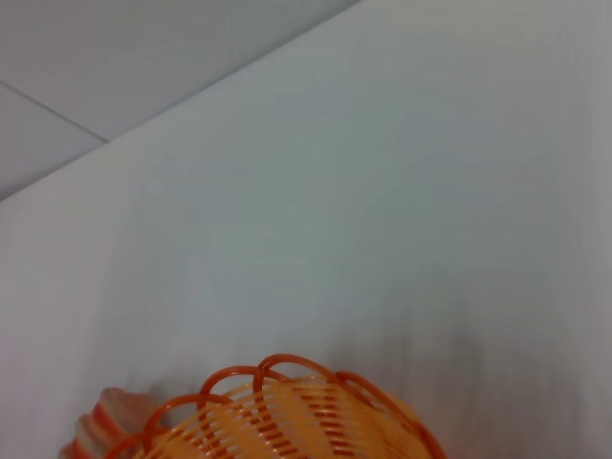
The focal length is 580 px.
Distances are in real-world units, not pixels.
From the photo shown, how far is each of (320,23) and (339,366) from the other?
8.94 inches

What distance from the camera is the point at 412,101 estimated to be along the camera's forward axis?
298 mm

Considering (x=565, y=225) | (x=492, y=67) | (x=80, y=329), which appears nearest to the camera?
(x=565, y=225)

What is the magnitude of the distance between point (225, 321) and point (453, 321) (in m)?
0.142

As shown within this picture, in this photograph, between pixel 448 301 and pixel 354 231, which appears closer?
pixel 448 301

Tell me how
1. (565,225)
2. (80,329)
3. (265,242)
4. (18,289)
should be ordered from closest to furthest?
(565,225)
(265,242)
(80,329)
(18,289)

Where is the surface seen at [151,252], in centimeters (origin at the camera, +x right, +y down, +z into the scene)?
(-11.3, 1.6, 40.9)

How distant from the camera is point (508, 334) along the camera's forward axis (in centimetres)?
21.9

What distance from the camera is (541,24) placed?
0.865 ft

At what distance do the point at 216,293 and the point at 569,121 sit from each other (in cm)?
20.9

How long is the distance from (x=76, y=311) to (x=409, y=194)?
29.6 cm

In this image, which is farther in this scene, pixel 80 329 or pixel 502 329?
pixel 80 329

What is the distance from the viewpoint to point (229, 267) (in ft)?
1.129

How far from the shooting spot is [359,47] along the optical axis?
34.5 cm

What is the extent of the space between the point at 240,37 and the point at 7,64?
184mm

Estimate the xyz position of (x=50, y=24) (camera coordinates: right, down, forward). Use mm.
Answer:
(-176, -139, 393)

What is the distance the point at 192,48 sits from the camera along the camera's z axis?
40.5 cm

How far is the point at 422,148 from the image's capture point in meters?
0.282

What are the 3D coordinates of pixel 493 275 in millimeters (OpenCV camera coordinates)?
(72, 18, 232)

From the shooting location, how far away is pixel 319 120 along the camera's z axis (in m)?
0.343

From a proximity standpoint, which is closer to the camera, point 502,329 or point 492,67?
point 502,329

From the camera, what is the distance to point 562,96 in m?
0.242

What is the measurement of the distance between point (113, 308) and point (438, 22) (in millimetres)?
285
